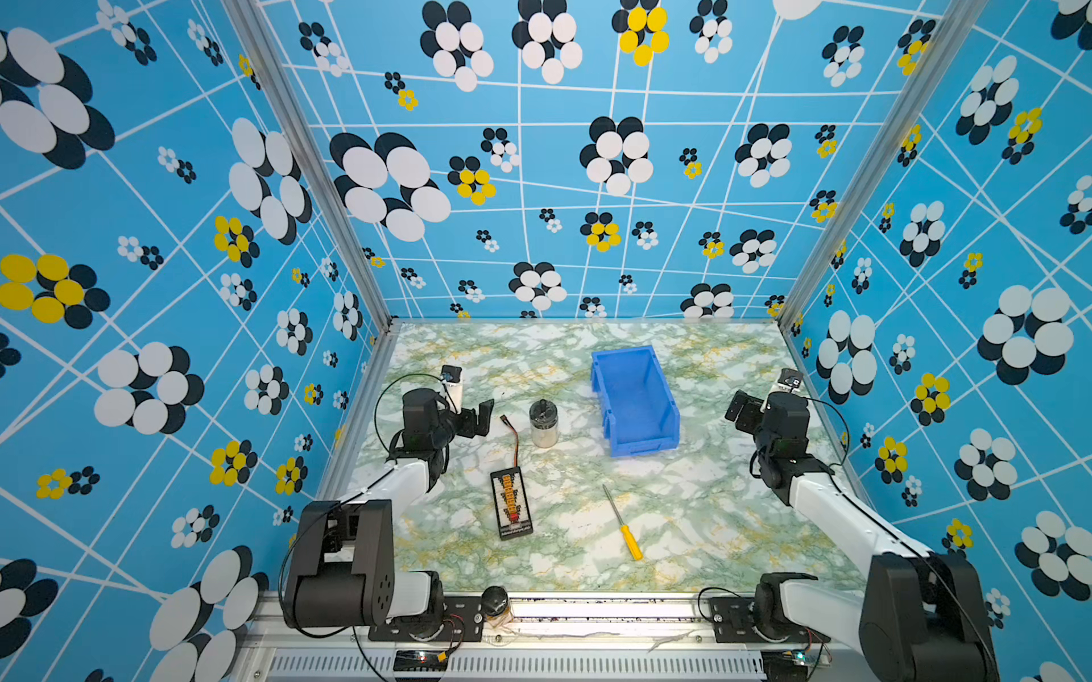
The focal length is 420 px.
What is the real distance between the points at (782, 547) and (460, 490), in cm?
66.7
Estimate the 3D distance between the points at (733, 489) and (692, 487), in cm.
8.8
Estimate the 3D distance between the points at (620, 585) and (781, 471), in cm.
37.1
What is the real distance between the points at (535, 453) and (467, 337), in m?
0.417
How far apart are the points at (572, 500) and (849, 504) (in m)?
0.511
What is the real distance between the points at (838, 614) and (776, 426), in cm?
26.2
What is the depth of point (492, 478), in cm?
90.9
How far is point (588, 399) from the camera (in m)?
1.053
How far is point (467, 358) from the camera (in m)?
1.142
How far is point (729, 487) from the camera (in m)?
0.908
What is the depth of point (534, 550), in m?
0.832
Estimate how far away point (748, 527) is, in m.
0.856
